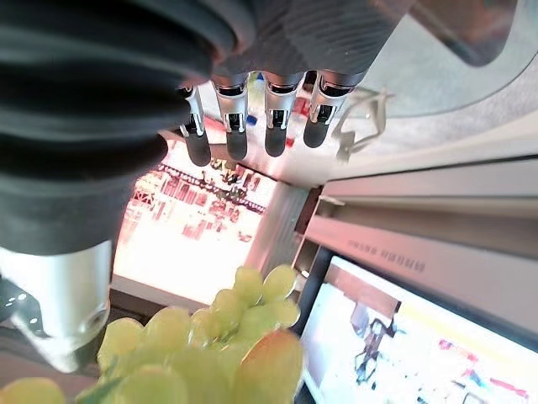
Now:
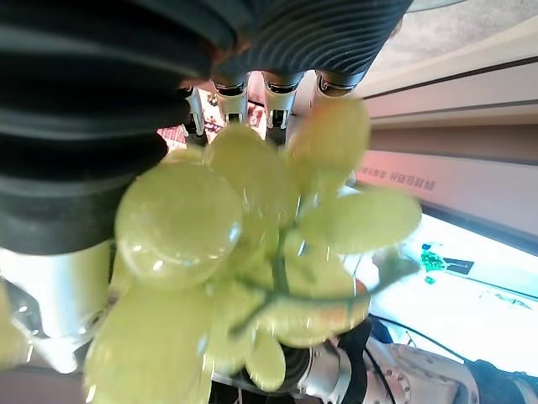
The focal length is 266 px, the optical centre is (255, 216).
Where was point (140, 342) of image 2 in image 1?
out of view
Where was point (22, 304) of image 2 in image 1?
on the gripper
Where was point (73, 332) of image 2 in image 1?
on the gripper
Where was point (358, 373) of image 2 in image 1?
out of view
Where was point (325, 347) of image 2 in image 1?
out of view
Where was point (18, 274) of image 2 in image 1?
on the gripper
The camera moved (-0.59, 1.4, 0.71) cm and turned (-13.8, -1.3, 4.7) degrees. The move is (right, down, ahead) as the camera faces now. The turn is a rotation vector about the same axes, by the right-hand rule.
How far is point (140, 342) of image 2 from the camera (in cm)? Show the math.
In image 1: out of view, so can't triangulate
Depth by eye ≈ 7.7 cm
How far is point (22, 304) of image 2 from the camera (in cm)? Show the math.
In image 1: it moves with the camera, so can't triangulate
Depth by eye ≈ 6.9 cm
